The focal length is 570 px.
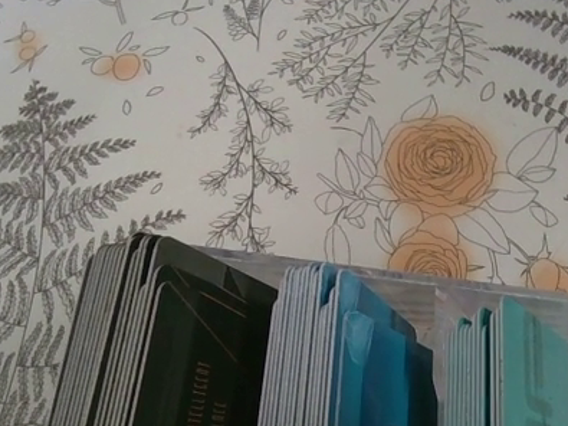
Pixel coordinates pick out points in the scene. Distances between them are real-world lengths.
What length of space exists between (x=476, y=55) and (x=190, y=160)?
0.12 m

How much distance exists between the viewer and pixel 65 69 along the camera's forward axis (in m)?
0.24

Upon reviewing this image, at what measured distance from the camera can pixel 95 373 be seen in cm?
10.3

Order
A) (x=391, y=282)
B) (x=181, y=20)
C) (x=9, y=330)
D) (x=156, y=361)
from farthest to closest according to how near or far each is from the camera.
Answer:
(x=181, y=20) → (x=9, y=330) → (x=391, y=282) → (x=156, y=361)

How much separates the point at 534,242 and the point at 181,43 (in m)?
0.16

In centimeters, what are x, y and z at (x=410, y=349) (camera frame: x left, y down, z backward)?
(-3.0, 3.2, -12.9)

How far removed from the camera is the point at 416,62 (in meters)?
0.22

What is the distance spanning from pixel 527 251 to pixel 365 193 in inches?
2.27

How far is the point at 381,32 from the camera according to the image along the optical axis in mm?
228

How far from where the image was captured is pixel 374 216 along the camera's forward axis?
19.4 centimetres

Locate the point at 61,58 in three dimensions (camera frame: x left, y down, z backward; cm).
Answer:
(9.0, -6.2, -24.2)

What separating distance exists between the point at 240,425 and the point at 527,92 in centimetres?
16.2

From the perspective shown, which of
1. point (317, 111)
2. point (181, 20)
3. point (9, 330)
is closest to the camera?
point (9, 330)

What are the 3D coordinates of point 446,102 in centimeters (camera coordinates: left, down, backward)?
(-6.1, -4.1, -21.0)

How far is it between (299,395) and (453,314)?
0.04 m

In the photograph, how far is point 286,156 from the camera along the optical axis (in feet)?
0.69

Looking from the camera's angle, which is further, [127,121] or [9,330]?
[127,121]

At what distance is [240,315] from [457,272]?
89 millimetres

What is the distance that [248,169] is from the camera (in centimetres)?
20.9

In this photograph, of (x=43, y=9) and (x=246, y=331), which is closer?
(x=246, y=331)

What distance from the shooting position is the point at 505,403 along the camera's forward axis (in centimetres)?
11.5

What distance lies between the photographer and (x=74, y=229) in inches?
8.15

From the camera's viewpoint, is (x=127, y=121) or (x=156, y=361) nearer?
(x=156, y=361)
